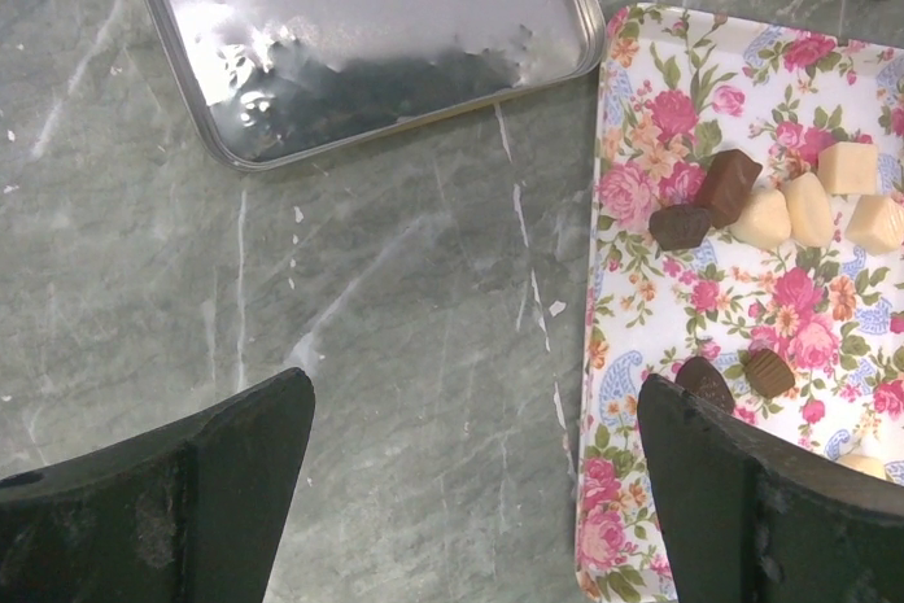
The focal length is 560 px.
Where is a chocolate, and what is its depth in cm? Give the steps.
Pixel: (736, 171)
Edges: (711, 219), (743, 152)
Apparent size = sqrt((743 - 711)^2 + (219 - 152)^2) = 74 px
True size ≈ 3.7 cm
Distance = focal length * true size / apparent size = 560 * 3.7 / 74 = 28.0 cm
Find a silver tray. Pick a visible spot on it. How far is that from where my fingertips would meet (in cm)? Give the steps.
Where the fingertips would meet: at (471, 380), depth ≈ 14.9 cm
Silver tray: at (311, 74), depth ≈ 24.2 cm
Forward = object depth - fingertip depth = 24.2 - 14.9 = 9.3 cm
Right of the fingertips ≈ -7.4 cm
Down from the fingertips ≈ -12.2 cm
Total distance = sqrt(forward^2 + right^2 + down^2) = sqrt(9.3^2 + (-7.4)^2 + (-12.2)^2) = 17.0 cm
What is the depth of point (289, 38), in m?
0.240
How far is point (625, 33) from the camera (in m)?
0.275
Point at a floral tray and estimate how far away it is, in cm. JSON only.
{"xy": [720, 83], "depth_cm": 29.1}
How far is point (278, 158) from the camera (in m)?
0.239
